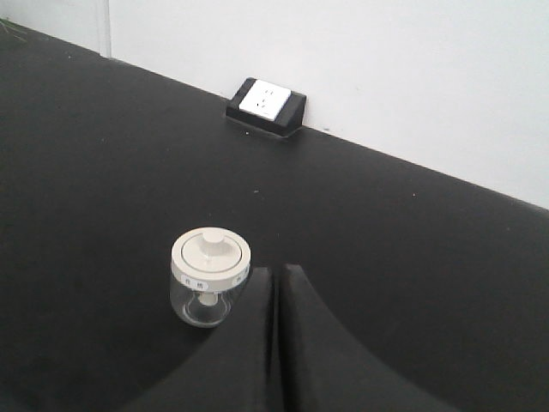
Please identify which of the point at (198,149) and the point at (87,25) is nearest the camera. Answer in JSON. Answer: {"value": "point at (198,149)"}
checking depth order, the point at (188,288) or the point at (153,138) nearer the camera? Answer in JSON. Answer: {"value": "point at (188,288)"}
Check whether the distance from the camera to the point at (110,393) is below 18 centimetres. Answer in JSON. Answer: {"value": false}
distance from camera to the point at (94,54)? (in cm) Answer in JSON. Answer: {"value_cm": 111.6}
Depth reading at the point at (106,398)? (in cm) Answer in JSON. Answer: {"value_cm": 36.8}
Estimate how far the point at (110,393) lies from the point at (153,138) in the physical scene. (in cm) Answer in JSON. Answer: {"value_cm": 49.5}
